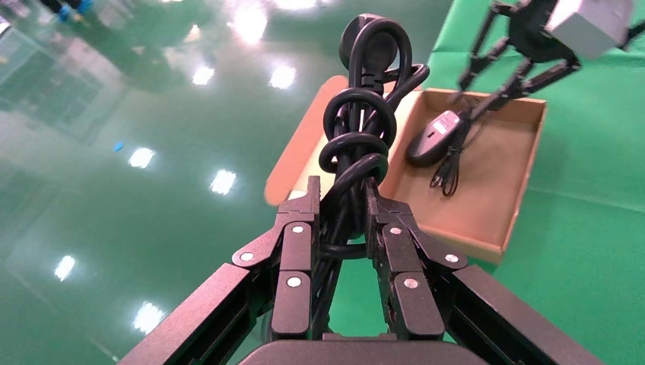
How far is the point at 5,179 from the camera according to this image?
1.00m

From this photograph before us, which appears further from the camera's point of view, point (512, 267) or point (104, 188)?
point (104, 188)

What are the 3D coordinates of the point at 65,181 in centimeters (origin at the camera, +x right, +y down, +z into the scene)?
(-70.0, -1.4, 88.9)

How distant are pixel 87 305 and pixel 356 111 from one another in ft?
2.48

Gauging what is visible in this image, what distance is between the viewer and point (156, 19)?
1127 mm

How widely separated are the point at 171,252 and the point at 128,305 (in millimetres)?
125

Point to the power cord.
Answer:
(357, 114)

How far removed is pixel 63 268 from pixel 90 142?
372 millimetres

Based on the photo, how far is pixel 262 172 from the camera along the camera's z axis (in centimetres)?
65.6

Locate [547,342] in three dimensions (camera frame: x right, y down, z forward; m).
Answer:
(0.054, 0.038, 0.079)

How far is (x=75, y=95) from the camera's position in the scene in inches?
43.00

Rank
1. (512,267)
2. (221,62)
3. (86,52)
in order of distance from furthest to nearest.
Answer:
(86,52) > (221,62) > (512,267)

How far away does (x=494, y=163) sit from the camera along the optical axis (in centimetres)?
49.4

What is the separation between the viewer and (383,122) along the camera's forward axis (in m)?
0.16

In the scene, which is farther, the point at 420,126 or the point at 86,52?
the point at 86,52

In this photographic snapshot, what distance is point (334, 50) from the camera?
74.1 cm

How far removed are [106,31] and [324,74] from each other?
1020mm

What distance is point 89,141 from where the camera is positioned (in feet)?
3.07
